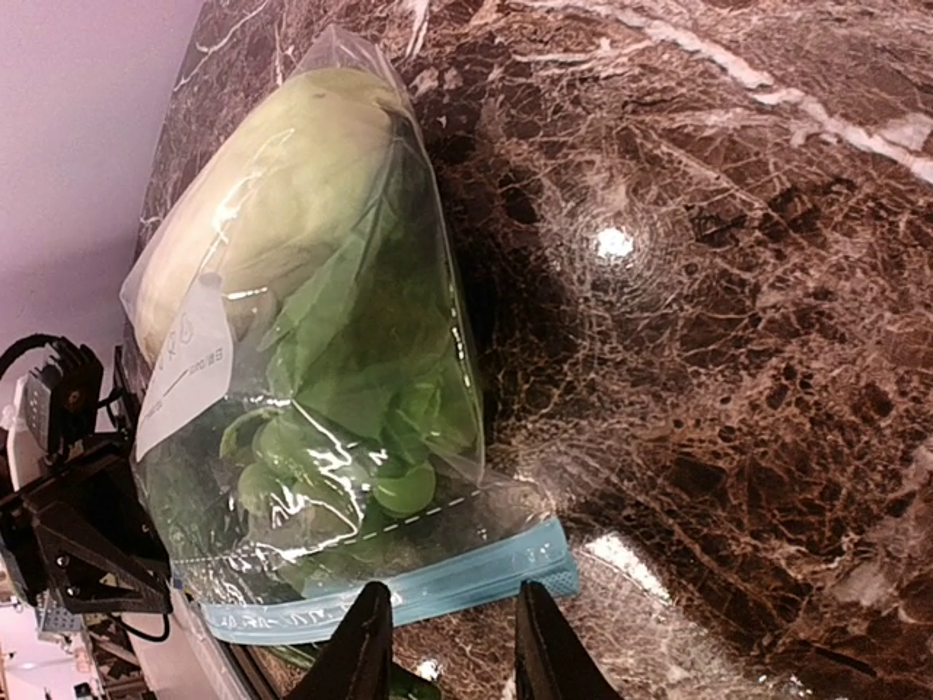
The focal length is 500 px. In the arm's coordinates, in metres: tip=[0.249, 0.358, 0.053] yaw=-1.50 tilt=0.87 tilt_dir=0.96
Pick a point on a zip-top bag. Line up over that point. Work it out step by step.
Zip-top bag: pixel (336, 336)
Going straight down, the gripper lands at: (487, 588)
Offset right in the picture ≈ -0.030 m
Offset up in the picture ≈ 0.056 m
Picture right, in the arm's axes = (cos(yaw), sin(yaw)) = (cos(-1.50), sin(-1.50)) = (0.071, -0.997)
Picture up, in the arm's axes = (-sin(yaw), cos(yaw)) = (0.997, 0.071)
Move = offset right × picture right + offset up × picture up = -0.030 × (0.071, -0.997) + 0.056 × (0.997, 0.071) = (0.054, 0.034) m
Goal = tip + move = (0.249, 0.358) + (0.054, 0.034) = (0.303, 0.392) m
Length of the move = √(0.054² + 0.034²) = 0.064 m
Lined up to begin with (within 0.02 m)? 0.064 ≥ 0.02, so no
